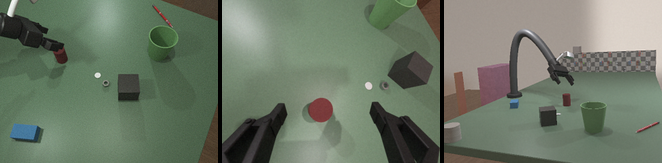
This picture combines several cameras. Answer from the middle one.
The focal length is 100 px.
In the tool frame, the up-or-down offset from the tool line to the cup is four inches up.
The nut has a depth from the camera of eleven inches.
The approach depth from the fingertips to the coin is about five inches.
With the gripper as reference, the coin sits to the right.
